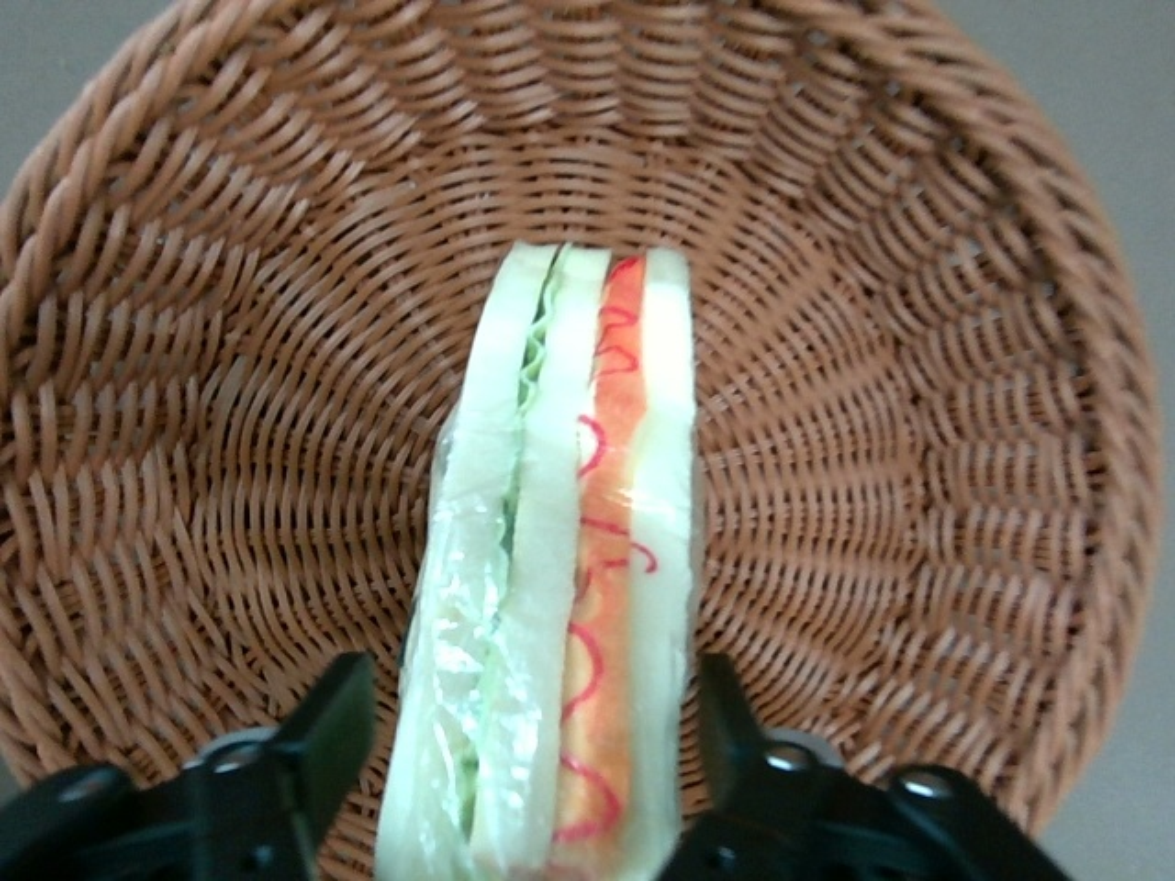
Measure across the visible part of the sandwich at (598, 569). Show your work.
Actual span ≈ 5.3 cm
Edges: (424, 557), (695, 577)
Span in pixels = sqrt((695 - 424)^2 + (577 - 557)^2) = 272 px
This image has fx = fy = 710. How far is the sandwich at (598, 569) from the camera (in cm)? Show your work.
Distance from the camera = focal length * actual span / span in pixels = 710 * 5.3 / 272 = 13.8 cm
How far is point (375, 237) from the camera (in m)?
0.196
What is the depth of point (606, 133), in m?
0.198
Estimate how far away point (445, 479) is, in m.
0.147
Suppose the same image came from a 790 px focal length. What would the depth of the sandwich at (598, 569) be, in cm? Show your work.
Distance from the camera = focal length * actual span / span in pixels = 790 * 5.3 / 272 = 15.4 cm
